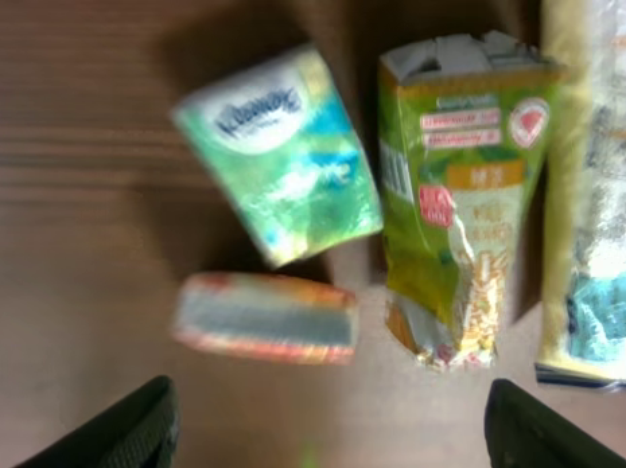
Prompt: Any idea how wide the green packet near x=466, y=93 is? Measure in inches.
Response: Probably around 2.2 inches.

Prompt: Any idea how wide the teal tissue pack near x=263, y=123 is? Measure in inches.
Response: Probably around 2.2 inches.

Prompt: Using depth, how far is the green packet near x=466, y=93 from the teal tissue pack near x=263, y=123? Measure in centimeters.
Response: I'd say 7.0 centimeters.

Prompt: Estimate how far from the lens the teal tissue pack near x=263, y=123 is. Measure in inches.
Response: I'd estimate 6.1 inches.

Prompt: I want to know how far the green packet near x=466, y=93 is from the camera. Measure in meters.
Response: Estimated at 0.140 meters.

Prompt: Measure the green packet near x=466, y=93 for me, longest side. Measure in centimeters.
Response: I make the green packet near x=466, y=93 about 12.8 centimeters.

